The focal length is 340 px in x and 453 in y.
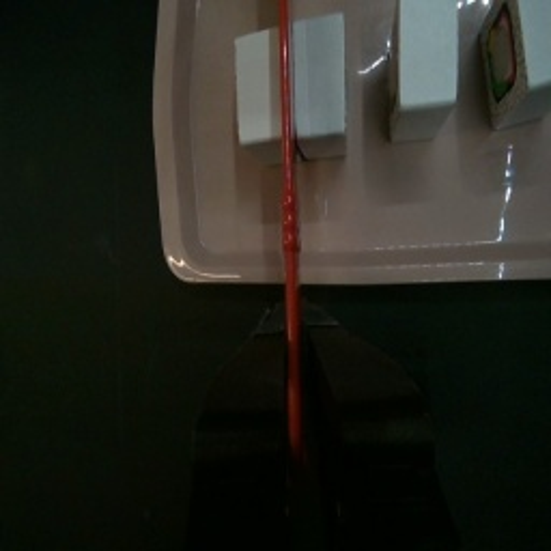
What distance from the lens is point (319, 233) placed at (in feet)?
0.583

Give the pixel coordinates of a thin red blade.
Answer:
[285,130]

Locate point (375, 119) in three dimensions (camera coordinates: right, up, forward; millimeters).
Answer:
(50, 59, 173)

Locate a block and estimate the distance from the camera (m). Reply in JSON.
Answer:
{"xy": [315, 78], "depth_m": 0.141}

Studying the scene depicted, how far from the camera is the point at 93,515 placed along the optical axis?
0.207 meters

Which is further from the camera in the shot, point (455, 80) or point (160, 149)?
point (160, 149)

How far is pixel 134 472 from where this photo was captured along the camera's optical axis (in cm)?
20.1

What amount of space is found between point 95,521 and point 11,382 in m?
0.091

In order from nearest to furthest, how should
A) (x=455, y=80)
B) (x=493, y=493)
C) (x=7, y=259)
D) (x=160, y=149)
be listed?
1. (x=455, y=80)
2. (x=493, y=493)
3. (x=160, y=149)
4. (x=7, y=259)

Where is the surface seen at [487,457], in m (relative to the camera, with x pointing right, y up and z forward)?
(0.100, -0.065, 0.159)

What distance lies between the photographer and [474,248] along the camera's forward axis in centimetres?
15.9

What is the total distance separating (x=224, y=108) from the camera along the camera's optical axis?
192mm

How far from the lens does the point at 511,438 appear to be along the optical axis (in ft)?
0.513

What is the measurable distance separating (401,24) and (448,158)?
55mm

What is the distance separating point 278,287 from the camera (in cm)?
18.3

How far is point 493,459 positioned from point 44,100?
1.011ft

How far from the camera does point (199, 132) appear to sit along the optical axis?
0.195m

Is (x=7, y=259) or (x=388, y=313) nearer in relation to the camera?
(x=388, y=313)

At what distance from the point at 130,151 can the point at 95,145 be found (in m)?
0.026
